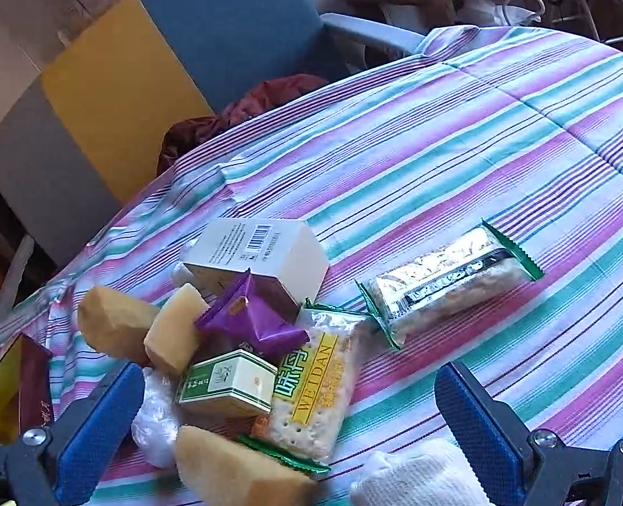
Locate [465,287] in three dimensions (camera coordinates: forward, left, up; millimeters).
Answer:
(194, -92, -20)

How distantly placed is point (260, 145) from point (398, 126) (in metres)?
0.177

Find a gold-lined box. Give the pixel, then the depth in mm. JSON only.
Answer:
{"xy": [2, 396], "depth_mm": 336}

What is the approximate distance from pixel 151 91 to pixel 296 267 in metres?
0.800

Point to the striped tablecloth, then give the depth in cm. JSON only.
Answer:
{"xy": [546, 158], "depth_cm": 24.9}

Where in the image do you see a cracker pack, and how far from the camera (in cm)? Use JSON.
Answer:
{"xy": [315, 401], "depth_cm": 18.9}

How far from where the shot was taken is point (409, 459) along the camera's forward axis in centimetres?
12.9

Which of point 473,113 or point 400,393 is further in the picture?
point 473,113

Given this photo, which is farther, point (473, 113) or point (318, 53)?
point (318, 53)

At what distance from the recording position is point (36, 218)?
34.46 inches

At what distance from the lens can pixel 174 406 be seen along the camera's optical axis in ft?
0.702

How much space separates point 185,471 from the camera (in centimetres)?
15.1

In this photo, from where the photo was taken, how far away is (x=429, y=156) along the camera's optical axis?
12.07 inches

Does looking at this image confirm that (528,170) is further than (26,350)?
No

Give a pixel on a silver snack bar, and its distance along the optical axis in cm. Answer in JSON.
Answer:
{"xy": [451, 281], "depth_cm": 19.8}

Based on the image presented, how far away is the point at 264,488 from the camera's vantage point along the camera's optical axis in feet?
0.438

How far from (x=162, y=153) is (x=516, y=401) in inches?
27.47

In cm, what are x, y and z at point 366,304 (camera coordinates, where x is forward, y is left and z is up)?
(22.0, -3.5, -3.3)

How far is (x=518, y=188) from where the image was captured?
0.801ft

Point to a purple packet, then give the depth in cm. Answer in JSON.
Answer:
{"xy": [254, 314], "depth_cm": 21.2}

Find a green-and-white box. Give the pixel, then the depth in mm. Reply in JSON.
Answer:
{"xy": [228, 381], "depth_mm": 186}

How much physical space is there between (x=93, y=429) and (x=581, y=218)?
0.300 metres

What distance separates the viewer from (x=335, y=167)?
35.0 cm
